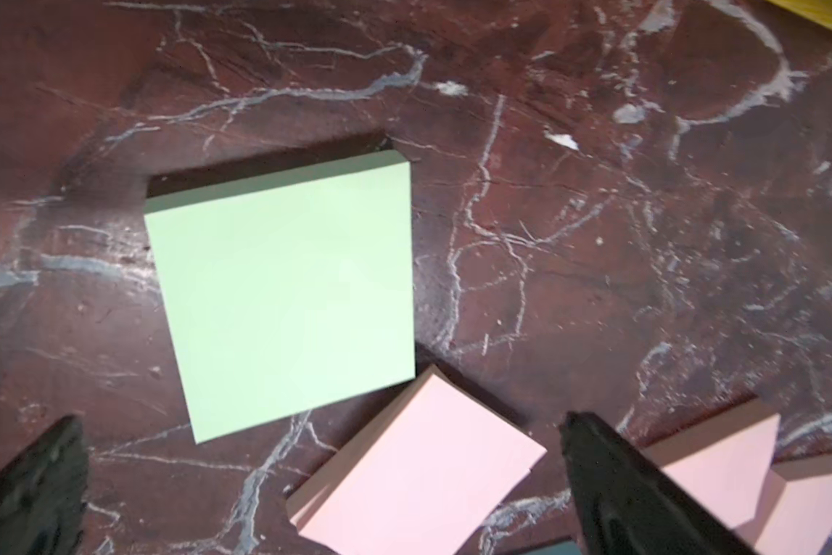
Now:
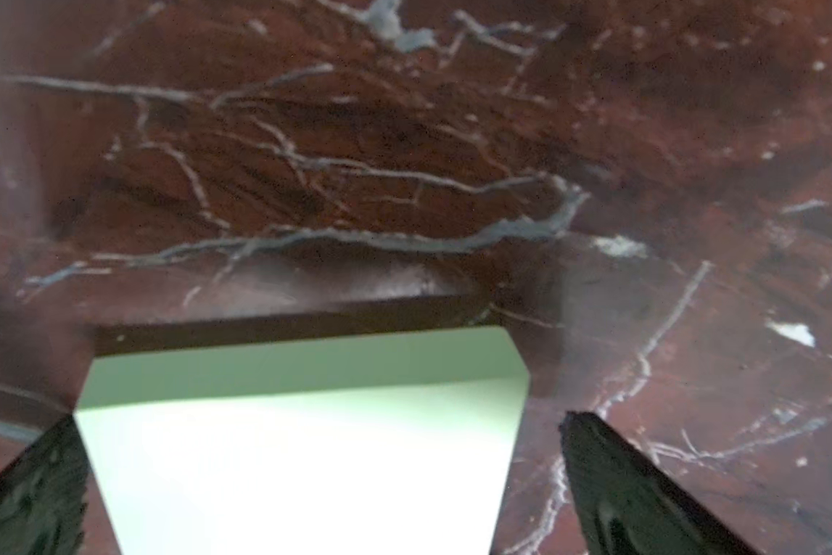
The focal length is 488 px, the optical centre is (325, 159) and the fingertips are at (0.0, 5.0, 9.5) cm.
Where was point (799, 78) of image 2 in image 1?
out of view
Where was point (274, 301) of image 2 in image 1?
[258, 142]
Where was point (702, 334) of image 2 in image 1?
[513, 146]
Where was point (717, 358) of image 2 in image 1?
[525, 163]
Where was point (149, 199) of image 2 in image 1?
[182, 75]
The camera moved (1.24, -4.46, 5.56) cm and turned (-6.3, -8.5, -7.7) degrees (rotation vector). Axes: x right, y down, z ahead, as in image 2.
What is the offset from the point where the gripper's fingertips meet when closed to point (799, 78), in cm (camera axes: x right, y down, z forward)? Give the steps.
Match in image 1: out of view, so can't triangulate
Depth by eye: about 7.6 cm
Right of the camera = (x - centre x) * depth / focal length = (799 - 325) * 7.6 / 488 = 7.4 cm
Down from the camera = (y - centre y) * depth / focal length = (78 - 159) * 7.6 / 488 = -1.3 cm
From the fingertips = (right, down, depth) - fingertips = (7.4, -1.3, 7.6) - (0.0, 5.0, 9.5) = (7.4, -6.3, -1.9) cm
Between the fingers? no
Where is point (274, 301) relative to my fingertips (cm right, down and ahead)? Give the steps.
Match in image 1: (258, 142)
Lens distortion: small
With the camera's turn undone = (258, 142) rotated by (6.3, 8.5, 7.7) degrees = (337, 84)
Parallax in y = 84 - 301 = -217 px
Pixels from centre = 84 - 159 = -75 px
Depth = (focal length * move down - pixels from centre * move ahead) / parallax = (488 * (-4.46) - (-75) * 5.56) / (-217) = (-2176.48 - (-417)) / (-217) = -1759.48 / (-217) = 8.1 cm
Right of the camera: about -0.8 cm
Down from the camera: about 2.2 cm
From the fingertips = (right, down, depth) - fingertips = (-0.8, 2.2, 8.1) - (0.0, 5.0, 9.5) = (-0.8, -2.8, -1.4) cm
Between the fingers? no
